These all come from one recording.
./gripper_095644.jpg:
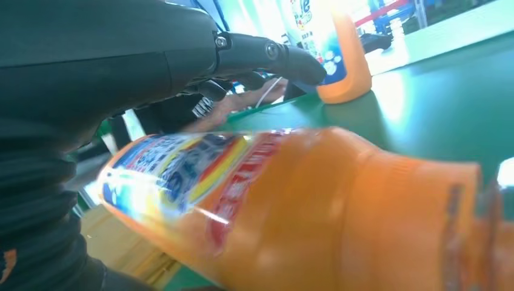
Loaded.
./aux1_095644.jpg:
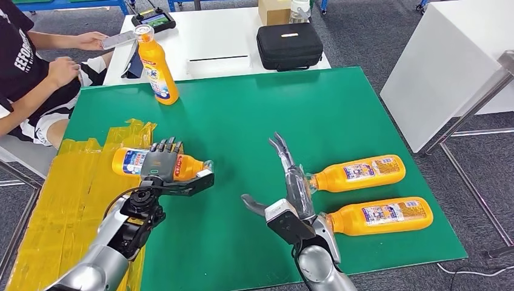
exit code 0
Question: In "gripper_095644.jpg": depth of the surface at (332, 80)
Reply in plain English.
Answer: The distance from the camera to the surface at (332, 80) is 40.6 cm.

